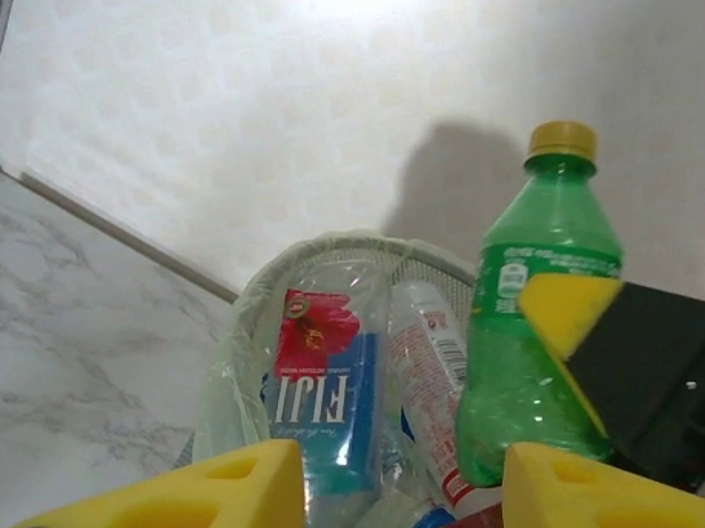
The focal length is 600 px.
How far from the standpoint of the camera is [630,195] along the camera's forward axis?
0.56 metres

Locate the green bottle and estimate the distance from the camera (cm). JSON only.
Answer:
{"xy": [512, 395], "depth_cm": 23.5}

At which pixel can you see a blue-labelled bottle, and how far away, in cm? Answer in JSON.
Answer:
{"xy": [324, 395], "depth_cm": 28.6}

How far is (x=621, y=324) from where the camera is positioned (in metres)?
0.20

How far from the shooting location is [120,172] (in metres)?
0.65

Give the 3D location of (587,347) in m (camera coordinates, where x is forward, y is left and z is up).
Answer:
(0.204, -0.083, -0.029)

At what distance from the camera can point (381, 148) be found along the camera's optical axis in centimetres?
58.1

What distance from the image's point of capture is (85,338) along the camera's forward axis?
0.56 meters

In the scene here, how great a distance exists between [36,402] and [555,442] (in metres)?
0.43

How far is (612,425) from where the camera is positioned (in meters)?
0.19

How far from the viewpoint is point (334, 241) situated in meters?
0.35

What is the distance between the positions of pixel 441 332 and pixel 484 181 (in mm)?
254

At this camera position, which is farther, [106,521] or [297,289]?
[297,289]

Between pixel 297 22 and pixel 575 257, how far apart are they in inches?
15.29

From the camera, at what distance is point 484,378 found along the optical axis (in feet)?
0.80

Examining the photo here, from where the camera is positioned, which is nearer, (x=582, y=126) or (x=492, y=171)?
(x=582, y=126)

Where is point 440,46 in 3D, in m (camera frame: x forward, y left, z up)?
(0.521, -0.076, 0.188)

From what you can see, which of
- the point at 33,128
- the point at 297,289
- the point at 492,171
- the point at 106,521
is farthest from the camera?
the point at 33,128

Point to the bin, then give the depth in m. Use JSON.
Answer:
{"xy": [355, 244], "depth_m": 0.366}

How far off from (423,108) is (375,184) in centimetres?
9.2
